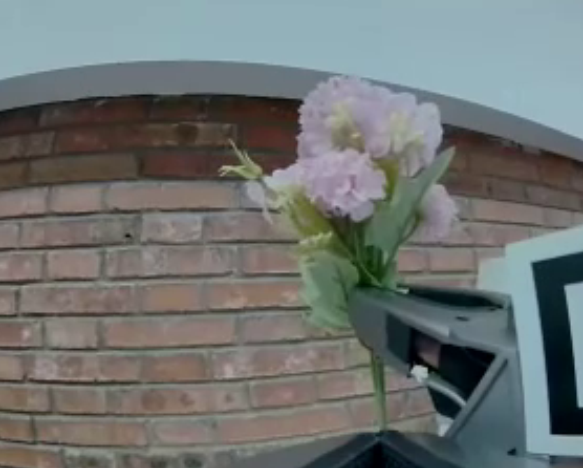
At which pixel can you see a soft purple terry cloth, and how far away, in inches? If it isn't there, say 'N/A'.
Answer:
N/A
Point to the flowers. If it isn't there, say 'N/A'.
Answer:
(349, 177)
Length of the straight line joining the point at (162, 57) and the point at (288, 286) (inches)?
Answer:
About 16.3 inches.
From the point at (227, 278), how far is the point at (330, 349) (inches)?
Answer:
That's roughly 8.6 inches.
